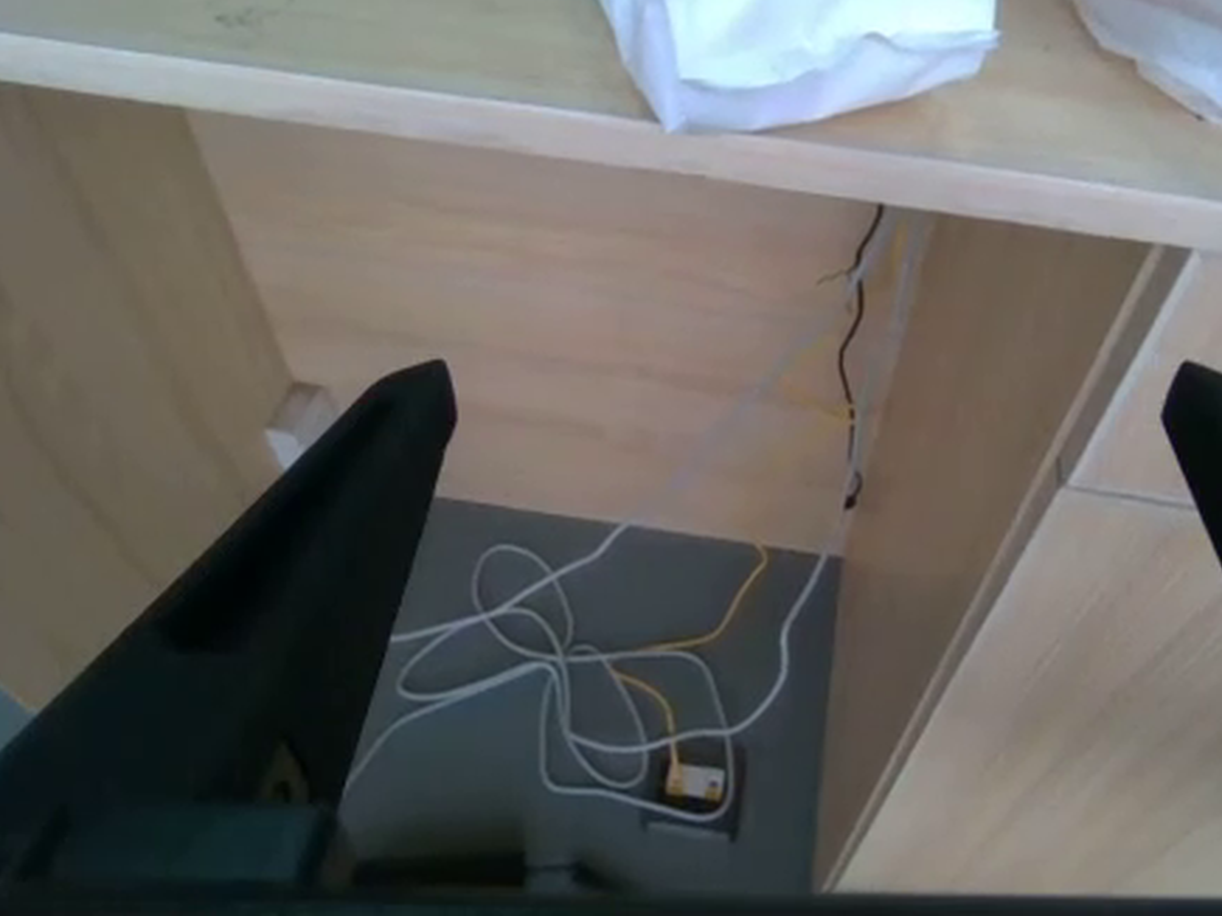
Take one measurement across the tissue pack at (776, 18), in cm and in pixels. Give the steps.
Physical span ≈ 12.5 cm
Edges: (608, 18), (995, 18)
Span in pixels = 995 - 608 = 387 px
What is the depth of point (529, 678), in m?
1.10
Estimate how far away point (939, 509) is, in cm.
62.7
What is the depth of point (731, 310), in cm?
93.1
